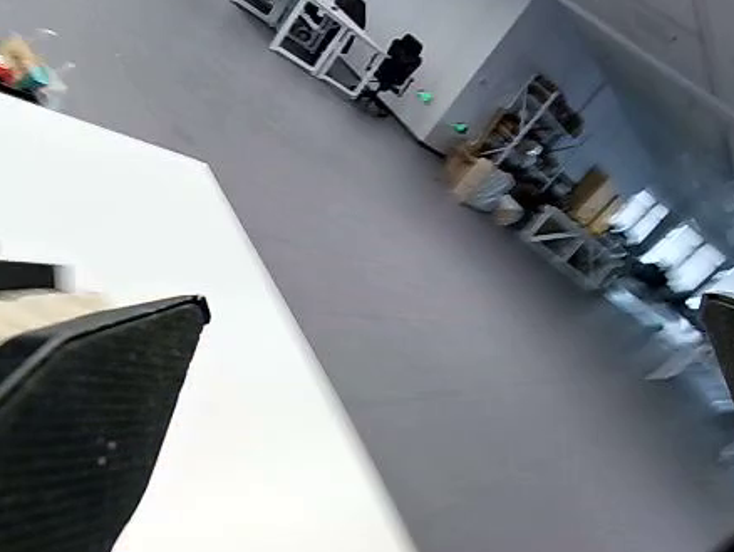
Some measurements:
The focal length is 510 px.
[request] Does pixel (x=175, y=306) or pixel (x=384, y=522) sit farther from the camera? Answer in JSON.
[reply] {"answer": "pixel (x=384, y=522)"}
[request] I'd like the distance from the camera to pixel (x=148, y=331). Answer in inches. Answer in JSON.
[reply] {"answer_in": 3.4}
[request] What's the camera depth reading for pixel (x=77, y=421)? Answer in inches. Answer in JSON.
[reply] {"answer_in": 2.8}
